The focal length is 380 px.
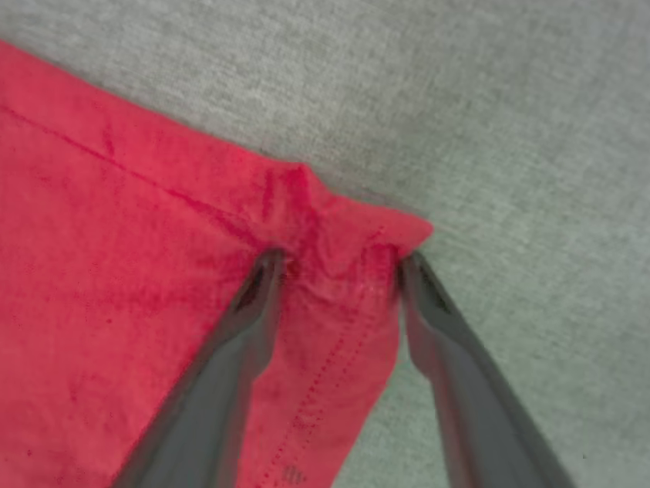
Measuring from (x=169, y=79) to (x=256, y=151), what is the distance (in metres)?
0.02

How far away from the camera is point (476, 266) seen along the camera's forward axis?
9.4 cm

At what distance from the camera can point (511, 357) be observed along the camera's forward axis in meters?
0.10

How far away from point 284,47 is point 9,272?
0.09 metres

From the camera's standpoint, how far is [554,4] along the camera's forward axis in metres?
0.08

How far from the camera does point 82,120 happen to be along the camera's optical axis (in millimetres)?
89

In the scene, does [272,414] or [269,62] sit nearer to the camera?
[269,62]

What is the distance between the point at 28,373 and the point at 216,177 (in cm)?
8.2

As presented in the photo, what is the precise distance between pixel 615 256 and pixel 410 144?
2.38 inches

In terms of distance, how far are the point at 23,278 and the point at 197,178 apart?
56 mm

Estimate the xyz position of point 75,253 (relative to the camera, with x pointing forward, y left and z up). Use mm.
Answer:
(99, 65, -2)

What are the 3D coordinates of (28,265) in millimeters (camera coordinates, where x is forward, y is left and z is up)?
(100, 79, -6)

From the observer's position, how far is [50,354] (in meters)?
0.11

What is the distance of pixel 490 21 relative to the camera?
0.264ft

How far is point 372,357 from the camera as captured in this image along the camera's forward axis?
0.10 meters

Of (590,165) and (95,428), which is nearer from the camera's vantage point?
(590,165)

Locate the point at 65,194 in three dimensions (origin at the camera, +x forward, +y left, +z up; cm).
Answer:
(9.5, 6.5, 1.2)

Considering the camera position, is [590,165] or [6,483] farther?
[6,483]

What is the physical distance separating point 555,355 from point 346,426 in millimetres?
61

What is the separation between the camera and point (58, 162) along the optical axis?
93 mm

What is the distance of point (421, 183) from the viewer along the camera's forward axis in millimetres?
89
